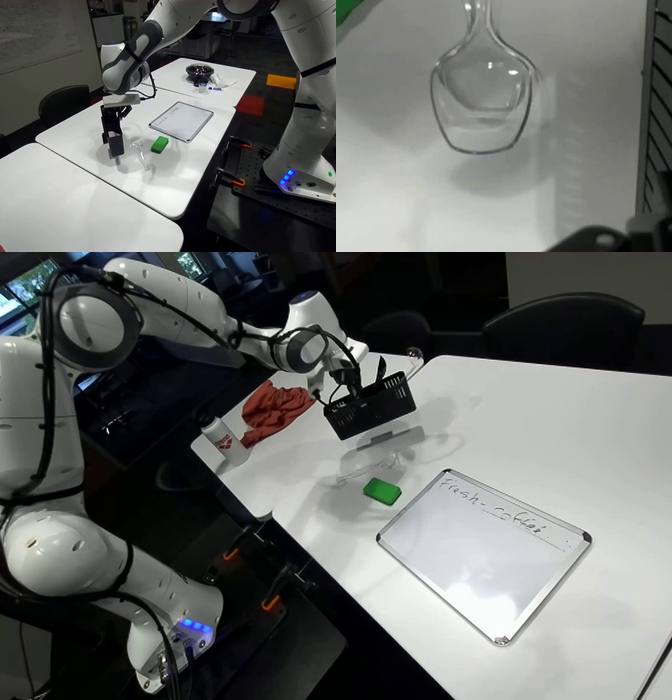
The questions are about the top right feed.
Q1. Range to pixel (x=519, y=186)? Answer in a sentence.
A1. It's 0.342 metres away.

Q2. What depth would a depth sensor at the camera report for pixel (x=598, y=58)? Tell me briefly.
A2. Around 0.309 metres.

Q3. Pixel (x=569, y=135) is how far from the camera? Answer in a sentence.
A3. It's roughly 0.327 metres from the lens.

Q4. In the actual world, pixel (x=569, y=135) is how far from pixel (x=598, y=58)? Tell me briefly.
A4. Roughly 0.053 metres.

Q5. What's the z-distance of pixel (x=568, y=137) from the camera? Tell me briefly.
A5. Close to 0.328 metres.

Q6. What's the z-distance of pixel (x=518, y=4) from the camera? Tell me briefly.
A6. Looks like 0.300 metres.

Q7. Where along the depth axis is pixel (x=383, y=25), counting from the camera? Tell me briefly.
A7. About 0.309 metres from the camera.

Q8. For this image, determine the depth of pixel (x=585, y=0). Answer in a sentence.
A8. That's 0.298 metres.

